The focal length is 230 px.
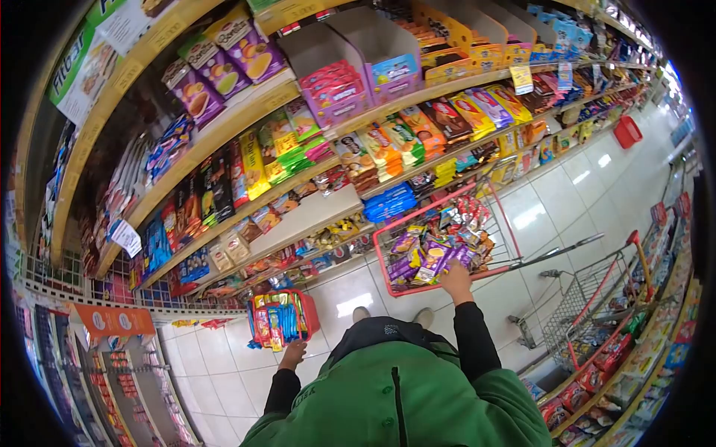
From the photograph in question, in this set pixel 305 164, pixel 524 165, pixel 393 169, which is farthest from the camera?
pixel 524 165

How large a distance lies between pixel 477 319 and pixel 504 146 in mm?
718

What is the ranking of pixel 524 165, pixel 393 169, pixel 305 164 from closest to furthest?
pixel 305 164, pixel 393 169, pixel 524 165

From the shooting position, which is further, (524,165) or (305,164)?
(524,165)

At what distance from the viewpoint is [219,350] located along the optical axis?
1.213 metres

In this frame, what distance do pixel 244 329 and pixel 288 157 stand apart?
1.255 m

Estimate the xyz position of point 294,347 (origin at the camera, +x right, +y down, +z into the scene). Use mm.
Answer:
(-162, 310, 515)

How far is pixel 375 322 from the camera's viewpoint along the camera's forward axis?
1.393 ft

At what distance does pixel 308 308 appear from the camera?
3.512 ft

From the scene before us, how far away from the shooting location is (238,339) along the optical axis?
3.927ft

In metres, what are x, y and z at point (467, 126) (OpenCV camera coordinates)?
(0.285, -0.258, 0.505)

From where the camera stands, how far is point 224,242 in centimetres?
70.0

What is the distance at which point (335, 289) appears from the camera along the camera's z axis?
1.260 m

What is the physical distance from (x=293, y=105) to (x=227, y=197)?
24.3cm

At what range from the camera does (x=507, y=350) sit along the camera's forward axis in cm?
87.7

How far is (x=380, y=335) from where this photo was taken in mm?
404

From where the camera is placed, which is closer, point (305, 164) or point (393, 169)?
point (305, 164)

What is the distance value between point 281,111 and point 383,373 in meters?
0.520

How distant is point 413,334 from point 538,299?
98.3 centimetres

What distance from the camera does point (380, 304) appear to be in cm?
118.3

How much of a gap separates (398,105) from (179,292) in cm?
99.6

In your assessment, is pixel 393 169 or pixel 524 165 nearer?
pixel 393 169

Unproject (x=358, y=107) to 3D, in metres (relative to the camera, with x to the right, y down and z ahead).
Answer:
(0.000, -0.214, 0.373)
